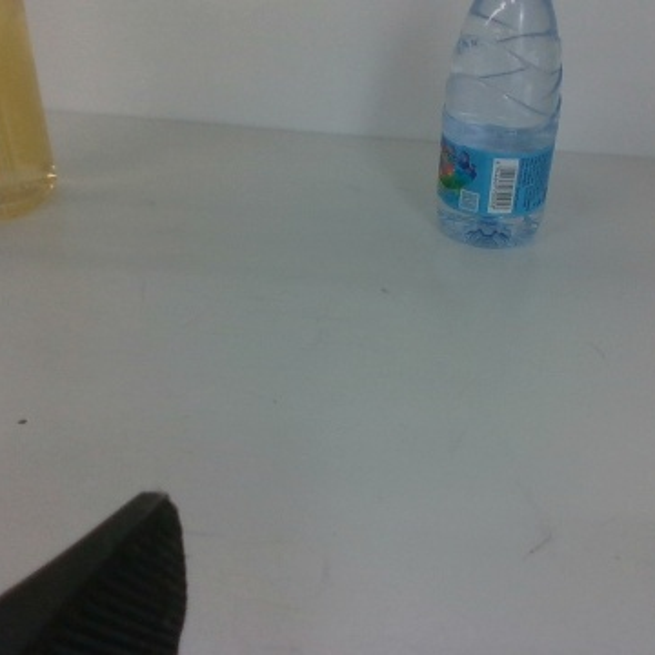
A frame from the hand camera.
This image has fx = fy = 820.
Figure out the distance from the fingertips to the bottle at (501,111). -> 361 millimeters
